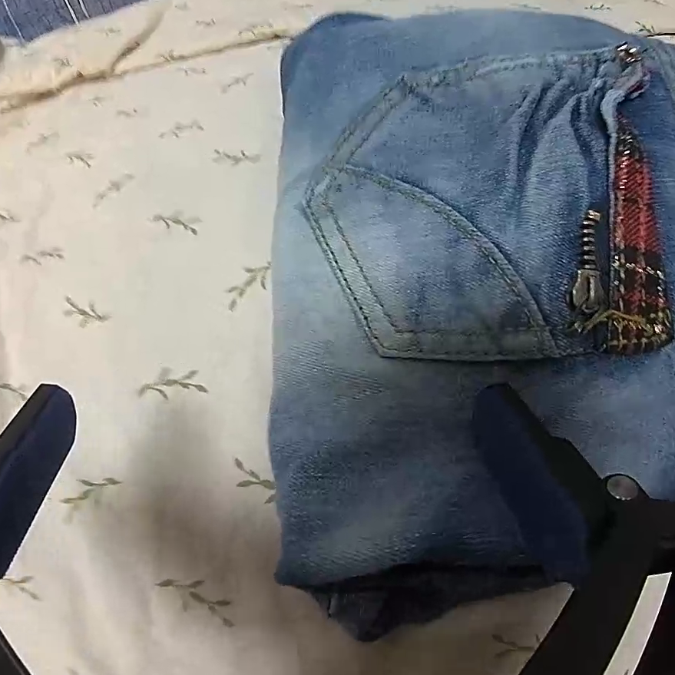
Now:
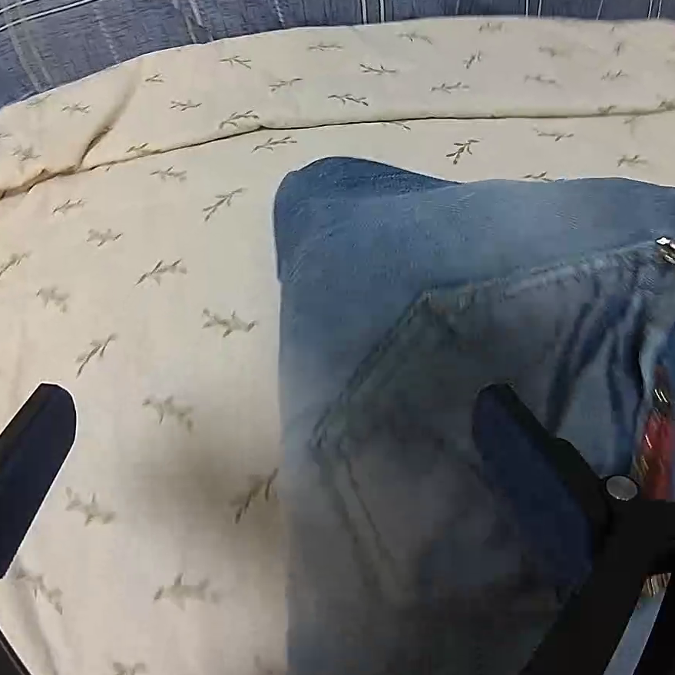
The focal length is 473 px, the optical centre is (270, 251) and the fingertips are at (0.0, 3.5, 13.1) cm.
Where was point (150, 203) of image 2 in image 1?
[174, 92]
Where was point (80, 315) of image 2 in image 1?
[101, 184]
